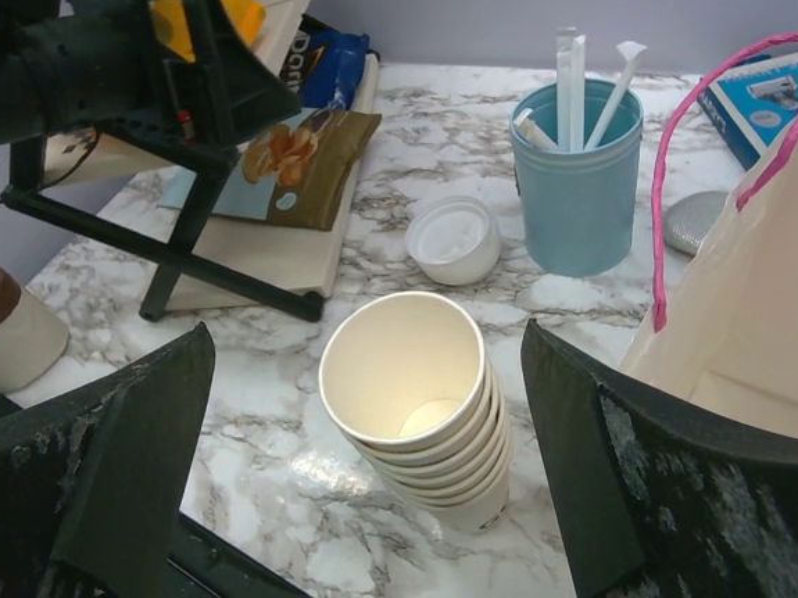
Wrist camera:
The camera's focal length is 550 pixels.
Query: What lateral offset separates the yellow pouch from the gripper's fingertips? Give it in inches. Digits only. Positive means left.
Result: +4.3
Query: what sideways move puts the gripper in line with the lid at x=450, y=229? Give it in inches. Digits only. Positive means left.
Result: -2.9
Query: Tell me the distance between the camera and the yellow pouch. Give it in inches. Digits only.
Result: 18.0
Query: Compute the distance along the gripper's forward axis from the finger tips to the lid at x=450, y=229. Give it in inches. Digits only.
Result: 12.8
